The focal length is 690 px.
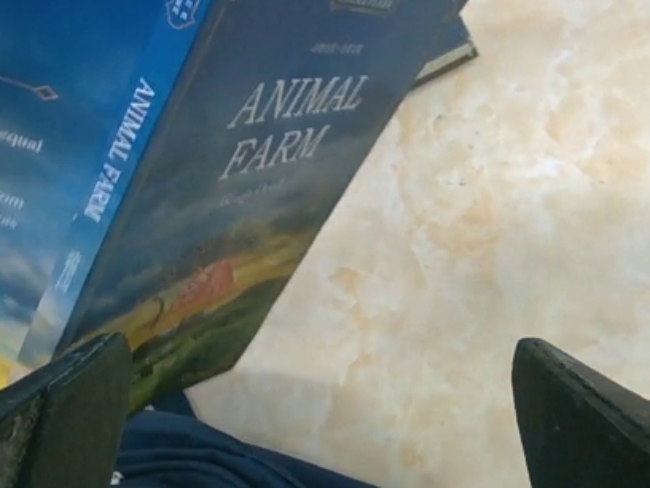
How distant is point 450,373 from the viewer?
358 millimetres

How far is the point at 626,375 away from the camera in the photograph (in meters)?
0.320

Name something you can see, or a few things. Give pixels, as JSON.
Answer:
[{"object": "book", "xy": [266, 157]}]

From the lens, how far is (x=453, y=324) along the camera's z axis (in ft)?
1.212

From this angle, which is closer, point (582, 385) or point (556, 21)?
point (582, 385)

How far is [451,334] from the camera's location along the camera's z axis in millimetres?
368

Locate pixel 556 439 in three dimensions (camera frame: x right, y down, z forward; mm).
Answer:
(41, 35, 121)

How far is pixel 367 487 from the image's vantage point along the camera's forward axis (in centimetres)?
31.1

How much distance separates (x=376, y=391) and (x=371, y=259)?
0.081 meters

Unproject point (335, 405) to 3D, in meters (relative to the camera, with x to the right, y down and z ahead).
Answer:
(0.006, 0.090, 0.379)

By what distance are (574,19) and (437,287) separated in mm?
187

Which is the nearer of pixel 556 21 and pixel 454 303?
pixel 454 303

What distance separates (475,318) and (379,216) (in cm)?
9.2

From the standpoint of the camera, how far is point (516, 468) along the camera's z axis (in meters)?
0.323

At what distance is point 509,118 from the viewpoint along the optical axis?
1.349 ft

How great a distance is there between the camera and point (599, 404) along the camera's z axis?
0.341ft

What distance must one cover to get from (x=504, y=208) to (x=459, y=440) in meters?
0.131

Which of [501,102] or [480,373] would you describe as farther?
[501,102]
